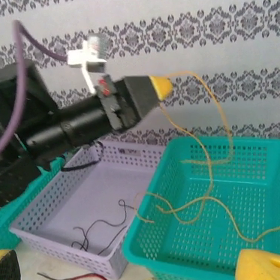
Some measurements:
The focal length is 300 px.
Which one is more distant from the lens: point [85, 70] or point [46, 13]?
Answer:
point [46, 13]
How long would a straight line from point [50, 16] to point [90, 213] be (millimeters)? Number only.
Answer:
462
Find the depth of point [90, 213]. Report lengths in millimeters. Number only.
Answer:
696
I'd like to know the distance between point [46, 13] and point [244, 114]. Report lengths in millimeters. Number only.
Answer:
503
